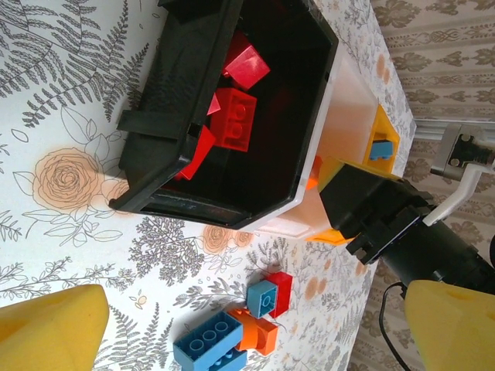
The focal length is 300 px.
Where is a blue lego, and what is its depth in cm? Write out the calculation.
Pixel: (261, 294)
Endpoints: (262, 281), (262, 316)
Size in pixels = 316 - 281 = 35 px
Actual size ~ 3.9 cm
Distance = focal length * actual size / size in pixels = 300 * 3.9 / 35 = 33.4 cm
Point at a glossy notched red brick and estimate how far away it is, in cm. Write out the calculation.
Pixel: (230, 127)
Endpoints: (226, 148), (237, 89)
Size in pixels = sqrt((237 - 226)**2 + (148 - 89)**2) = 60 px
Actual size ~ 4.9 cm
Distance = focal length * actual size / size in pixels = 300 * 4.9 / 60 = 24.5 cm
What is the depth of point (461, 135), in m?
0.205
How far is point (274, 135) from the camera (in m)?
0.259
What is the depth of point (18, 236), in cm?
17.3
